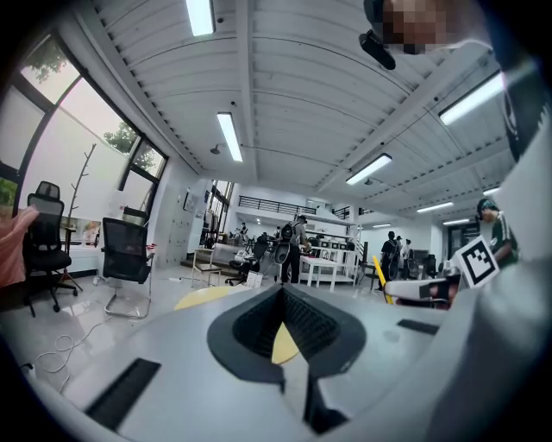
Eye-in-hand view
1. Which one is less deep in the scene, point [372, 234] or point [203, 240]?
(A) point [372, 234] (B) point [203, 240]
B
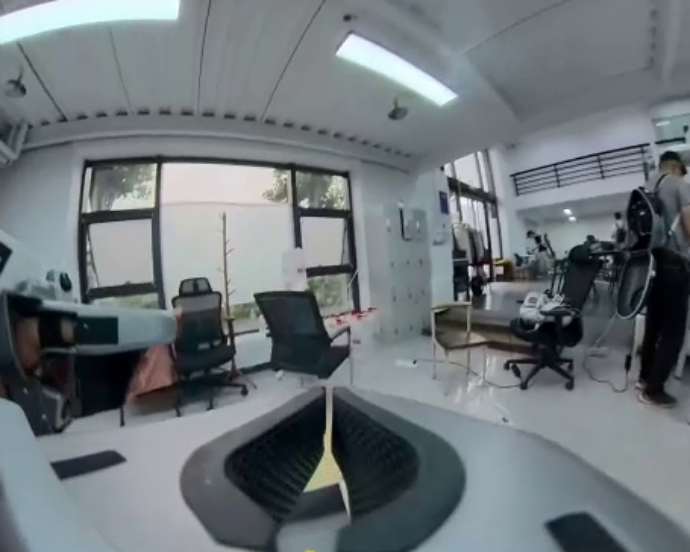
2. Which one is less deep in the scene, point [249, 79] or point [254, 357]?
(A) point [254, 357] (B) point [249, 79]
B
